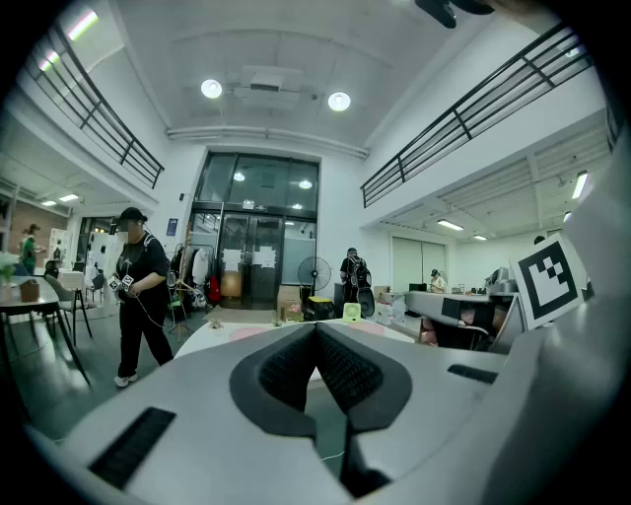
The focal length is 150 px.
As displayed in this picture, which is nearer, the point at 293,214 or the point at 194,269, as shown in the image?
the point at 194,269

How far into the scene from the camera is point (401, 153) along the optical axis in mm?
2991

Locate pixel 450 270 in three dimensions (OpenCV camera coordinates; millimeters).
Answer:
(6455, 962, 5696)

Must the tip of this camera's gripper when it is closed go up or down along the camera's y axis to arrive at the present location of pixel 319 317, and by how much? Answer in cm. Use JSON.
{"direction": "down", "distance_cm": 138.1}

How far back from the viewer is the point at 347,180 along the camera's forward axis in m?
4.801

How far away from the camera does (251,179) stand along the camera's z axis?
4.379 metres

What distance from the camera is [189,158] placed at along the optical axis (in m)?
3.534

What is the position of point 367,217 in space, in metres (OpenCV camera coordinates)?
(1.590, -1.008, 4.347)

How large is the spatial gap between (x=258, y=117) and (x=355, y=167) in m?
3.769

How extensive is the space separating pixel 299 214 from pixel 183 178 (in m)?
3.860

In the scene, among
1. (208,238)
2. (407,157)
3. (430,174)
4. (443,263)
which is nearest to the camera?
(430,174)

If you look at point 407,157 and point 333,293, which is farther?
point 333,293

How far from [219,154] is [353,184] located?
15.847 feet

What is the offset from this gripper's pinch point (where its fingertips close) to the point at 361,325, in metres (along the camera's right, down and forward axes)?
(0.345, 0.520, 0.932)

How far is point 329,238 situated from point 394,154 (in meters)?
3.007

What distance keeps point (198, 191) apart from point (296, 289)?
4.340 m

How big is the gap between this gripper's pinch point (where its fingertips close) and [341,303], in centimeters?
365.8

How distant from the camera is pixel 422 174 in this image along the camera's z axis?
7.920ft

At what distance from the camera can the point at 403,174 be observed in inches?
119.03

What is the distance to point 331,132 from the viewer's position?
423.7cm

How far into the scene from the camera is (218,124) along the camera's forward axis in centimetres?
353.5

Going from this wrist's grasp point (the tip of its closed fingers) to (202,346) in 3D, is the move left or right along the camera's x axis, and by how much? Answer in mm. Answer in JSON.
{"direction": "left", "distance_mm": 574}

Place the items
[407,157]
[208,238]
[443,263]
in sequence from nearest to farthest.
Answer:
[407,157], [208,238], [443,263]

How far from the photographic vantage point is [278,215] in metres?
4.370

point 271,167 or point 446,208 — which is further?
point 271,167

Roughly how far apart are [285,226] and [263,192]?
4.301 feet

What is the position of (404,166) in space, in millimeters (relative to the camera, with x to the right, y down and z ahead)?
(2148, -2023, 2991)
